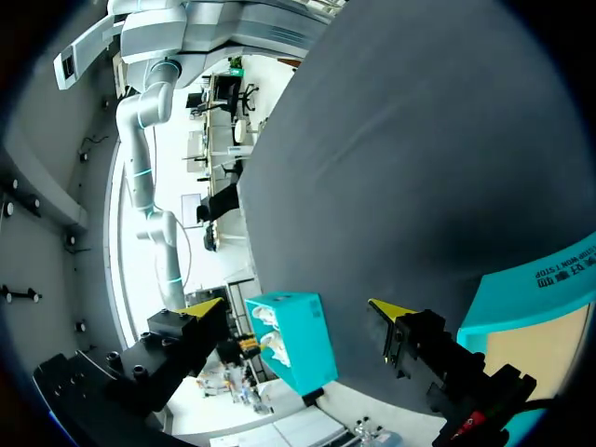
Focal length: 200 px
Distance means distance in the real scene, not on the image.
The segment joining pixel x=294, y=326 and pixel x=433, y=138 has a length of 50.7cm.
The depth at pixel x=294, y=326 is 46.9cm.
The range from the camera to pixel x=233, y=320 is 252.8cm.
The depth of pixel x=176, y=163 exceeds that of pixel x=445, y=146 by 295.0cm.
Checking pixel x=433, y=138 against pixel x=263, y=115, the farther from the camera turns out to be pixel x=263, y=115.
Relative to the camera, pixel x=320, y=370 sits at a depth of 45.8cm.
